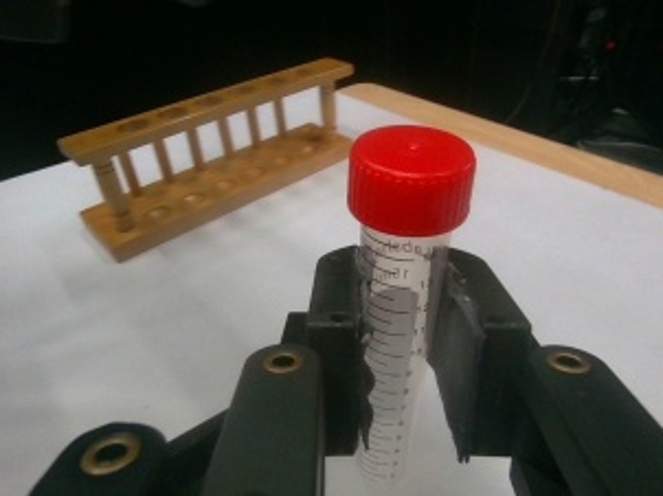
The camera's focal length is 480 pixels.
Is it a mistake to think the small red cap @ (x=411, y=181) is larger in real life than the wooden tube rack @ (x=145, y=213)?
yes
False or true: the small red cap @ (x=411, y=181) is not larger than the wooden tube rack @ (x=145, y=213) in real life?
true
